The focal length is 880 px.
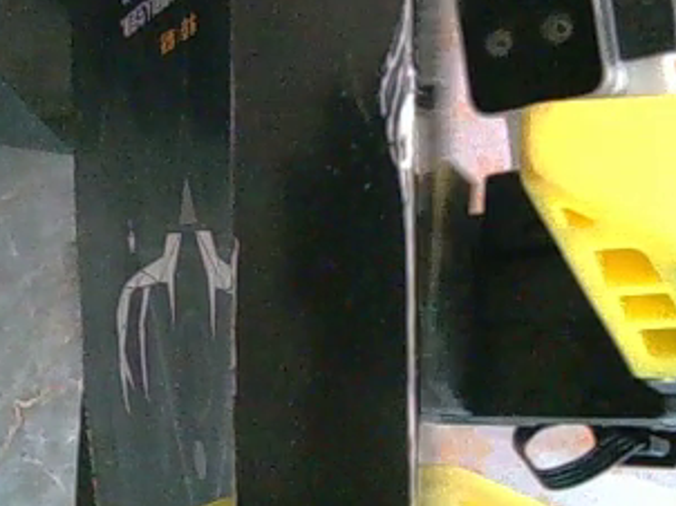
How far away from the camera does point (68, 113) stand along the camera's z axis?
349 mm

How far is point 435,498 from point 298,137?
0.041 meters

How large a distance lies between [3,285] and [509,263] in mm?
244

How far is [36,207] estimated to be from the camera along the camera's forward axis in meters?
0.415

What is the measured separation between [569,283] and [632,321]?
0.054 meters

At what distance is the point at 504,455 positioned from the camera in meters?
0.730

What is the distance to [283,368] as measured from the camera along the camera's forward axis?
2.45 inches

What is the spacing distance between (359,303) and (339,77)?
0.016 metres

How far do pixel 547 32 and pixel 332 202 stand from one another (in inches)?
7.71

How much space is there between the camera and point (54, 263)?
0.422 m

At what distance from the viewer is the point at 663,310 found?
0.170 m

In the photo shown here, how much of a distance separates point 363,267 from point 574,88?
0.193 metres

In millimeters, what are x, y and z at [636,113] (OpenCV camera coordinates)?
(53, -25, 157)

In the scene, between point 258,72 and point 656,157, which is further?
point 656,157

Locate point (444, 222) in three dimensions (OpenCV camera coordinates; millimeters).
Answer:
(28, -8, 230)

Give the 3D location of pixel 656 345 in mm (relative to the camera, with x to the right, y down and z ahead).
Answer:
(63, 18, 177)

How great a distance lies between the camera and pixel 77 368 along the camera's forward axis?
0.429 meters

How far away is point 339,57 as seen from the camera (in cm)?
6.1

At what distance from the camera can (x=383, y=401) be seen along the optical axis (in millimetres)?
61
